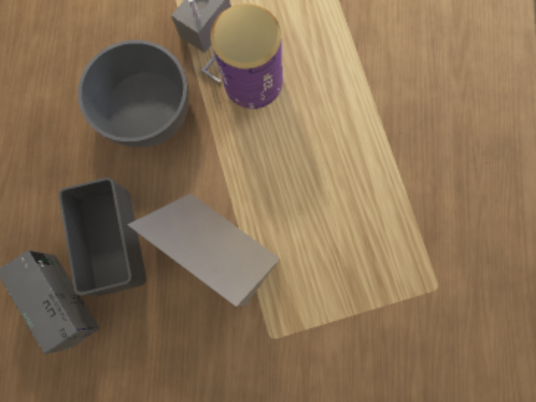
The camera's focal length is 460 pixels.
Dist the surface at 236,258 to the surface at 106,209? 17.8 centimetres.
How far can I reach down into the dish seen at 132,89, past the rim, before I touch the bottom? 4.9 centimetres.
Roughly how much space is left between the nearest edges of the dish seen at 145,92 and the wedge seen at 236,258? 7.0 centimetres.
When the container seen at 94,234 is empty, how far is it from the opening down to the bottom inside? 5.2 centimetres.
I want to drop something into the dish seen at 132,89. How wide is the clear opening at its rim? 11.7 centimetres.
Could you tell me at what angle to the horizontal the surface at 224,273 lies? 55°.
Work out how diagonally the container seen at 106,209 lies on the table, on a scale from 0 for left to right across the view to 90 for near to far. 76°.
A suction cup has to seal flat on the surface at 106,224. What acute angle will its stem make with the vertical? 0°.
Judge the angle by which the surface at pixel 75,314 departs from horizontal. 89°.
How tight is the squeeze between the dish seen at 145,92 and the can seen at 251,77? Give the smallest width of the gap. 3.9 centimetres.
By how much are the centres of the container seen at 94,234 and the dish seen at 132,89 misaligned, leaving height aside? 17.1 centimetres.
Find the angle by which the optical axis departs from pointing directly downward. 13°.
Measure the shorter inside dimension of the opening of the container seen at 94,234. 5.6 centimetres.
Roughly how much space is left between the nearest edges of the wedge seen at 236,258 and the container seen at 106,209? 1.9 centimetres.
